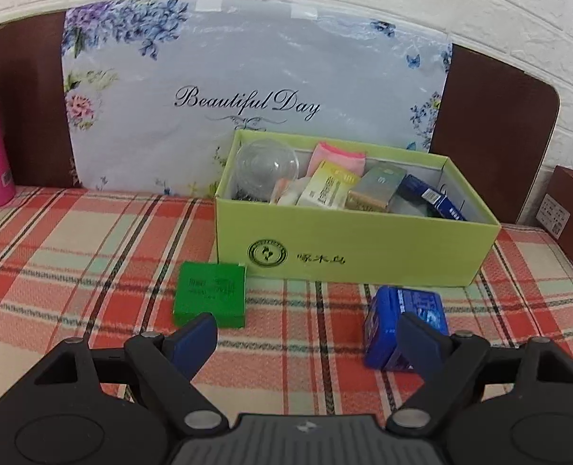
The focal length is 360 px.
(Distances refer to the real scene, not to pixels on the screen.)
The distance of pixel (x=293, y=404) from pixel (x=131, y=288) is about 18.1 cm.
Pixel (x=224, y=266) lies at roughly 32.1 cm from the camera.
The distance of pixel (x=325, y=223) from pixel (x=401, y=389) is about 15.4 cm.
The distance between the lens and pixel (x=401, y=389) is 25.6 cm.
